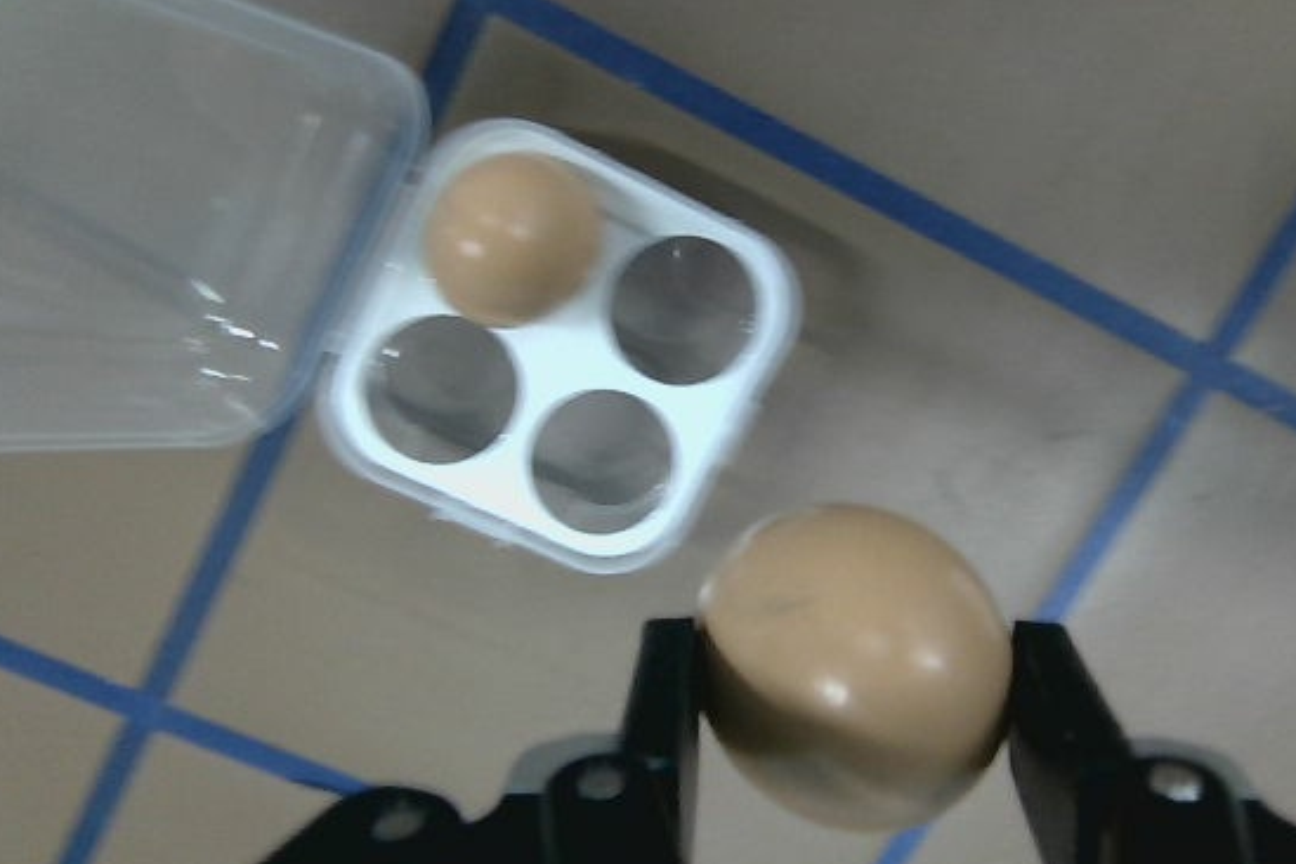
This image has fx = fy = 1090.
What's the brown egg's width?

0.040 m

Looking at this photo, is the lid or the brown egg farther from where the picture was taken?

the lid

